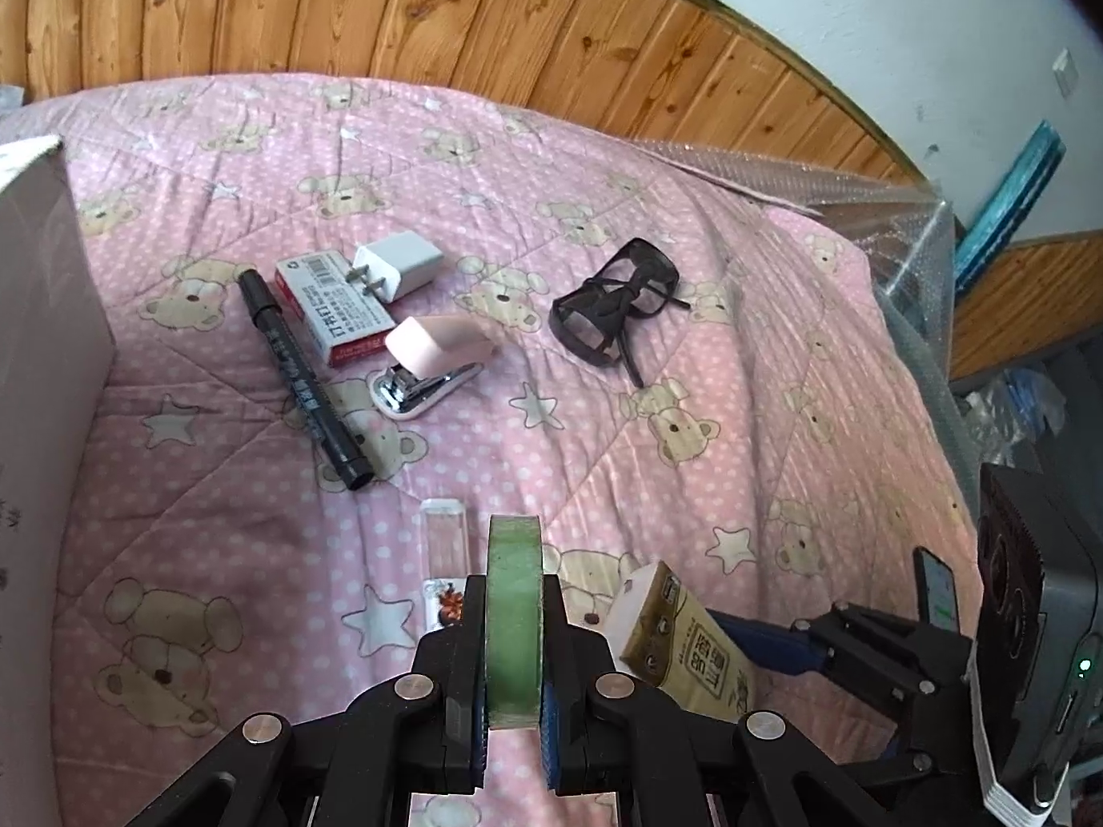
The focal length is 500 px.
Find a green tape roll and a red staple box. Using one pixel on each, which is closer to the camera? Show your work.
Green tape roll: pixel (513, 572), depth ≈ 9.2 cm
Red staple box: pixel (330, 308), depth ≈ 21.5 cm
Depths: 9.2 < 21.5
Closer to the camera: green tape roll
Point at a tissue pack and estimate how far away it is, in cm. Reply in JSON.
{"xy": [674, 636], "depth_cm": 15.5}
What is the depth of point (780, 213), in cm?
54.4
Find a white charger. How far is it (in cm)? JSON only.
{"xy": [398, 264], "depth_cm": 23.3}
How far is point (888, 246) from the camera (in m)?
0.594
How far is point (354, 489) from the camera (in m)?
0.195
